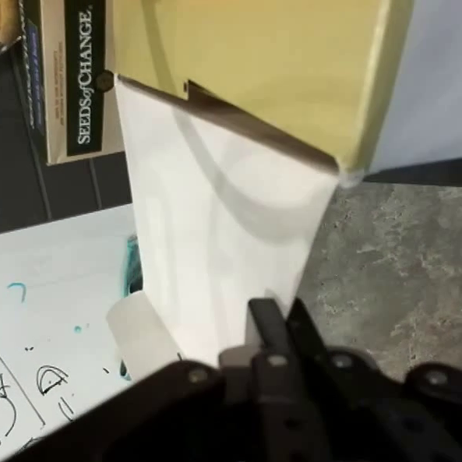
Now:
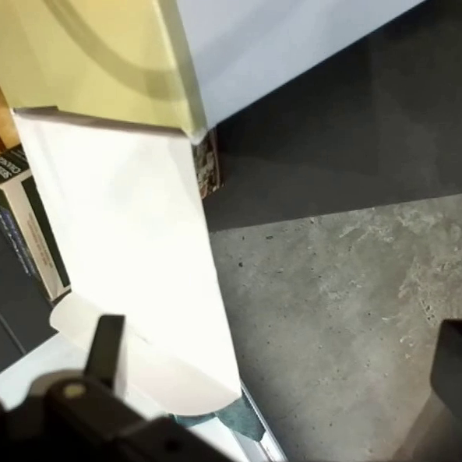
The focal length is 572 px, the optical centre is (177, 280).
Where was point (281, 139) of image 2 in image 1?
hidden
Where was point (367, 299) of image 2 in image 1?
[359, 325]
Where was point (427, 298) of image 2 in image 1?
[416, 346]
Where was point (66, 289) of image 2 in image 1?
[72, 159]
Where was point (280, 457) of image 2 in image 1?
hidden
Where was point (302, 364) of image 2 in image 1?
hidden
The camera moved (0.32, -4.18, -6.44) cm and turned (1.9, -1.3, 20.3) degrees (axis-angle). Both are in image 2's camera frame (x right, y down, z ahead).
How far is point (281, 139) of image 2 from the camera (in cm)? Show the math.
In image 1: hidden, so can't triangulate
Estimated depth ≈ 39.7 cm
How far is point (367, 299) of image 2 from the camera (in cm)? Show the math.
In image 1: (359, 325)
Lens distortion: small
With the camera's turn undone = (359, 325) rotated by (-1.9, 1.3, -20.3) degrees = (381, 275)
Parallax in y = 275 - 299 = -24 px
Pixels from centre = 275 - 280 = -5 px
Depth = (focal length · move down - pixels from centre · move ahead) / parallax = (572 · (-4.18) - (-5) · (-6.44)) / (-24) = (-2390.96 - 32.2) / (-24) = -2423.16 / (-24) = 101.0 cm
